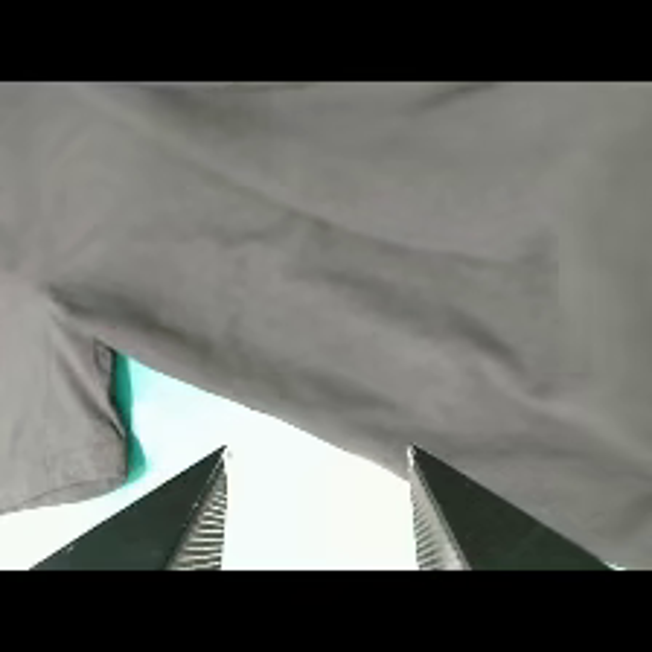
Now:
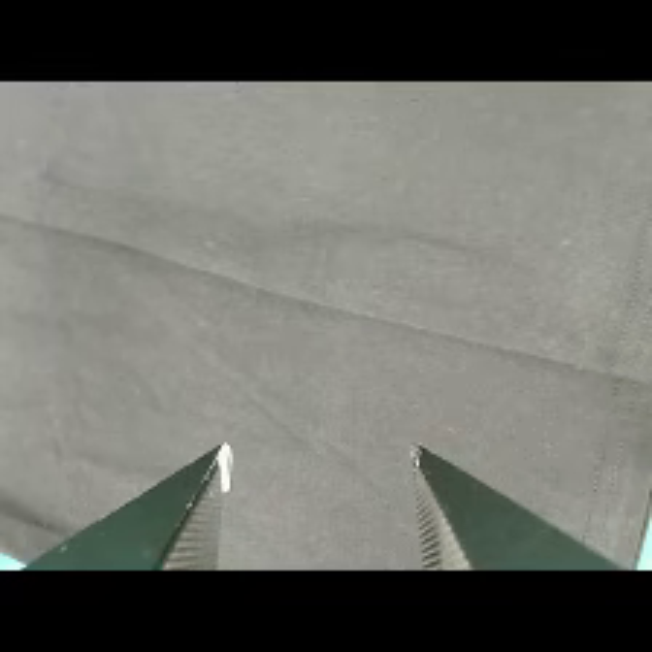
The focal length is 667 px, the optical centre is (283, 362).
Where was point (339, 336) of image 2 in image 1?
[488, 417]
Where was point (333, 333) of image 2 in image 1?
[482, 413]
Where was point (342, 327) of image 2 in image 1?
[493, 409]
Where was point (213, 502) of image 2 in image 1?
on the gripper
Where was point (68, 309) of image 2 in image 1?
[196, 330]
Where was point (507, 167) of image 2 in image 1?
out of view
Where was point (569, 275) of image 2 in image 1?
out of view
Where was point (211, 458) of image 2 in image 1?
on the gripper
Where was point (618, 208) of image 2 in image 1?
out of view
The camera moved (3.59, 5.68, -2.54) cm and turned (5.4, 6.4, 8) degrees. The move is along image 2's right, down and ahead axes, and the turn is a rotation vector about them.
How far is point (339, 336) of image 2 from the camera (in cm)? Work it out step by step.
Match in image 1: (488, 417)
Lens distortion: small
Corrected for the turn = (488, 417) rotated by (-5.4, -6.4, -8) degrees = (420, 455)
Disparity in y = 455 - 336 = 119 px
Pixels from centre = 455 - 362 = 93 px
Depth = (focal length × move down - pixels from centre × move ahead) / disparity = (667 × 5.68 - 93 × (-2.54)) / 119 = (3788.56 - (-236.22)) / 119 = 4024.78 / 119 = 33.8 cm
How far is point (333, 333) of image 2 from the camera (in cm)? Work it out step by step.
Match in image 1: (482, 413)
Lens distortion: small
Corrected for the turn = (482, 413) rotated by (-5.4, -6.4, -8) degrees = (414, 452)
Disparity in y = 452 - 333 = 119 px
Pixels from centre = 452 - 362 = 90 px
Depth = (focal length × move down - pixels from centre × move ahead) / disparity = (667 × 5.68 - 90 × (-2.54)) / 119 = (3788.56 - (-228.6)) / 119 = 4017.16 / 119 = 33.8 cm
